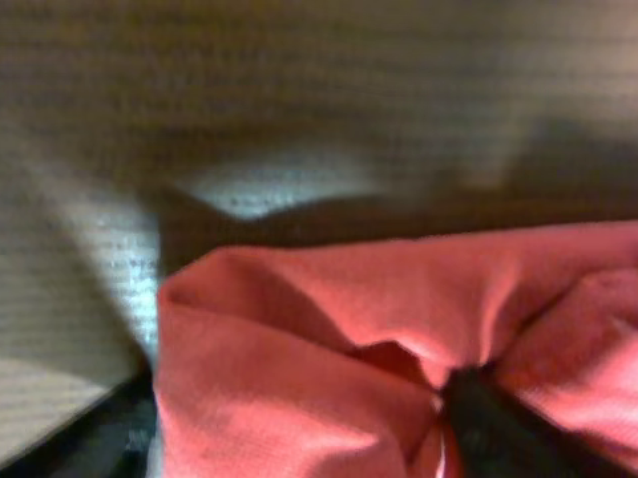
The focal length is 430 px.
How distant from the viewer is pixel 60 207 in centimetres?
7.0

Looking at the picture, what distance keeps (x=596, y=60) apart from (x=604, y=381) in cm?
5.8

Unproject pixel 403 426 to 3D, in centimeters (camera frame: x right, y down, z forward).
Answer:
(1.5, 3.3, 7.5)

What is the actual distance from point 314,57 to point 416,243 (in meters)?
0.04

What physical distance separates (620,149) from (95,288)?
0.355ft

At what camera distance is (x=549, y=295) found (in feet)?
0.28

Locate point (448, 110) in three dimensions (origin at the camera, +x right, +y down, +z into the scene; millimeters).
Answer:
(23, -23, 77)

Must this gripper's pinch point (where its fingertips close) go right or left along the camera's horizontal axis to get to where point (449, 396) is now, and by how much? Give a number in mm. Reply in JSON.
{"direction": "right", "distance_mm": 31}

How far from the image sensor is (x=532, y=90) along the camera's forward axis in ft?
0.26

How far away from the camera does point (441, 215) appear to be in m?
0.09

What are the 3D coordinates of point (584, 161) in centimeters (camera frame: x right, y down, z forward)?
(5.4, -1.6, 9.0)

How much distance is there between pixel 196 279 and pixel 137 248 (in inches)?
0.55

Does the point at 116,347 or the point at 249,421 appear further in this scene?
the point at 116,347

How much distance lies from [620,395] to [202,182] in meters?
0.09

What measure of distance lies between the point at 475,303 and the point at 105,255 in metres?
0.07

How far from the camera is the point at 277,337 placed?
0.231 ft

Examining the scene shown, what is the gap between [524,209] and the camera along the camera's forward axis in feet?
0.30

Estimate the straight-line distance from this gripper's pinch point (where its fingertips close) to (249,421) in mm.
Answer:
30

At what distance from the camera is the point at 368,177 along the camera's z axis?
0.263ft

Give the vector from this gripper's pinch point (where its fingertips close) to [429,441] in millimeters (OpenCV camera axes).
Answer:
(25, 4, -15)

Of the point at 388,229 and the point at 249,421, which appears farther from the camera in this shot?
the point at 388,229

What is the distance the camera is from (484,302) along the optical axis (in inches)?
3.18

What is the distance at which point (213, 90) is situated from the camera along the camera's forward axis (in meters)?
0.07
